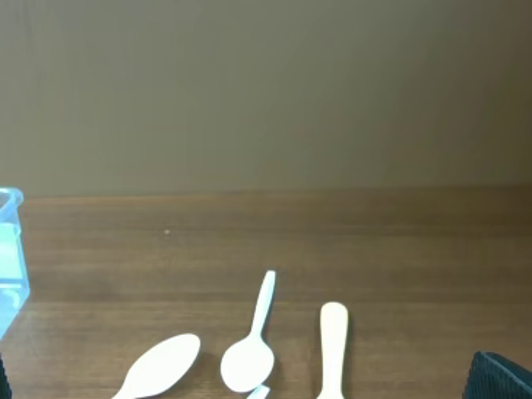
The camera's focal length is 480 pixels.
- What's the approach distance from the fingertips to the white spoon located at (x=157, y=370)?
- 7.4 in
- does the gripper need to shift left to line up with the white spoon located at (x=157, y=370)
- Yes
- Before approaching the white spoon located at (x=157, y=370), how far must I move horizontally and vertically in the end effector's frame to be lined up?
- Left: 2.3 in; down: 7.3 in
